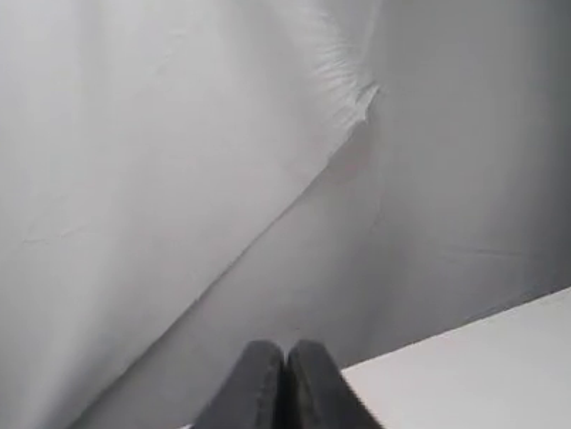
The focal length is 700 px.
From this vantage point, how far off is the grey cloth at (36, 205) (m)? Not visible? Then just say "can't see it".
about 0.932m
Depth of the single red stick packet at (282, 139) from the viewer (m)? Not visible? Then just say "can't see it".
can't see it
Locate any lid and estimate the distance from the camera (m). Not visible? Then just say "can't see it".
can't see it
